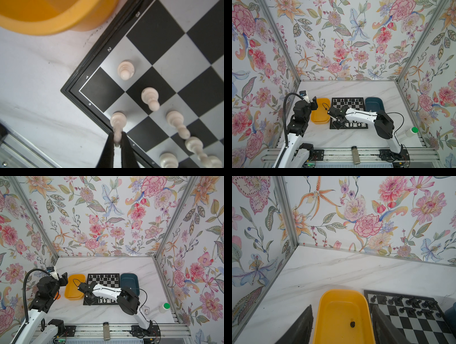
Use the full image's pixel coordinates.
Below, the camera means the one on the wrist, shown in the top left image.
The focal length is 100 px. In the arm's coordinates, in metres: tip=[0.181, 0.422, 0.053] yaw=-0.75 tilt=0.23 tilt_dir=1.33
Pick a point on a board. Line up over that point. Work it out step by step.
Board: at (203, 49)
Spot straight below the gripper: (115, 137)
Gap right in the image ≈ 0.075 m
Gap up in the image ≈ 0.077 m
Image right, in the arm's axes = (cos(yaw), sin(yaw)) = (cos(-0.75), sin(-0.75)) = (0.732, -0.682)
Image up, in the arm's axes = (-sin(yaw), cos(yaw)) = (0.682, 0.732)
Move = gap right × image right + gap up × image up = 0.075 × (0.732, -0.682) + 0.077 × (0.682, 0.732) = (0.107, 0.005) m
Target = tip + move = (0.181, 0.422) + (0.107, 0.005) = (0.288, 0.427) m
Distance to move = √(0.107² + 0.005²) = 0.107 m
Lined up already (within 0.02 m)? 0.107 ≥ 0.02, so no
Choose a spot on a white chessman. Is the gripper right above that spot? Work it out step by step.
White chessman: at (118, 120)
Spot straight below the gripper: (115, 137)
Gap right in the image ≈ 0.002 m
Gap up in the image ≈ 0.010 m
Image right, in the arm's axes = (cos(yaw), sin(yaw)) = (cos(-0.75), sin(-0.75)) = (0.732, -0.682)
Image up, in the arm's axes = (-sin(yaw), cos(yaw)) = (0.682, 0.732)
Move = gap right × image right + gap up × image up = 0.002 × (0.732, -0.682) + 0.010 × (0.682, 0.732) = (0.008, 0.006) m
Target = tip + move = (0.181, 0.422) + (0.008, 0.006) = (0.189, 0.428) m
Distance to move = √(0.008² + 0.006²) = 0.010 m
Lined up (within 0.02 m)? 0.010 < 0.02, so yes
